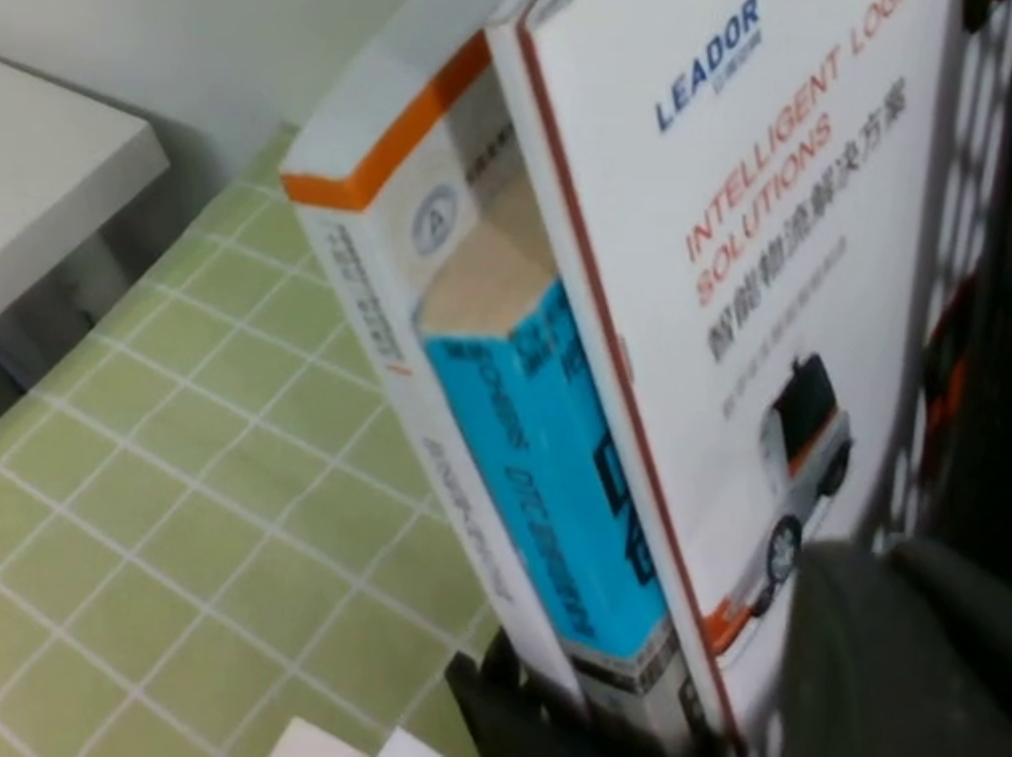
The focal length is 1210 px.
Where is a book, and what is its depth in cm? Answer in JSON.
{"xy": [495, 325], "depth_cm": 21.6}
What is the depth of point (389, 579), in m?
0.476
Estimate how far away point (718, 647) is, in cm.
28.6
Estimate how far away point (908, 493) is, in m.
0.361
